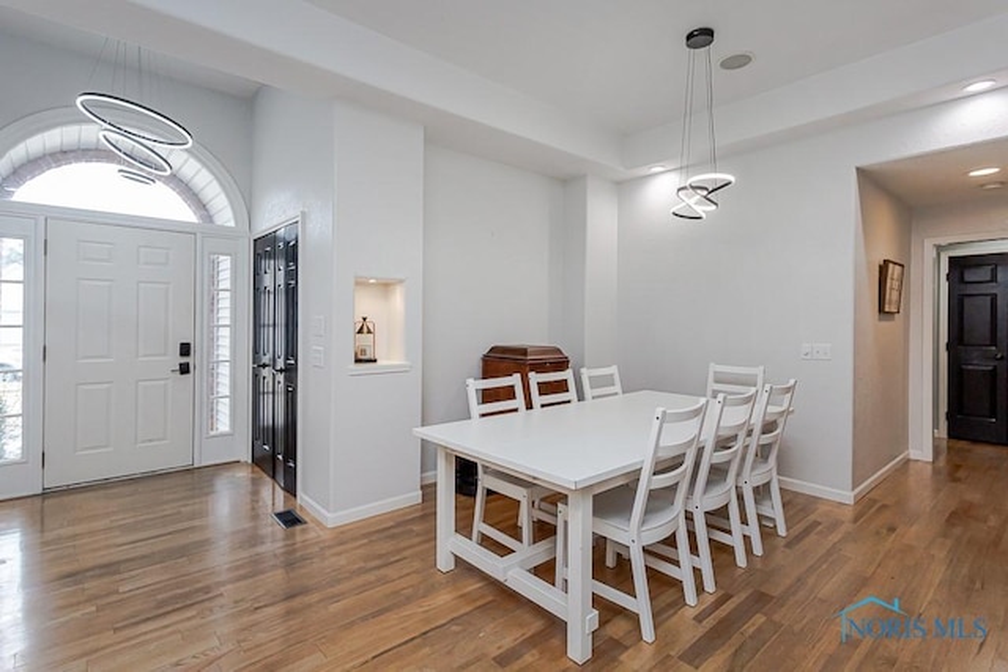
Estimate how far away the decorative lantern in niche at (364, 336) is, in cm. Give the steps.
Opposite edges: (365, 315), (365, 363)
Physical span ≈ 34.8 cm
Span in the image = 363 - 315 = 48 px
Focal length ≈ 510 px
Distance from the camera = focal length × physical span / span in the image = 510 × 34.8 / 48 = 369.8 cm
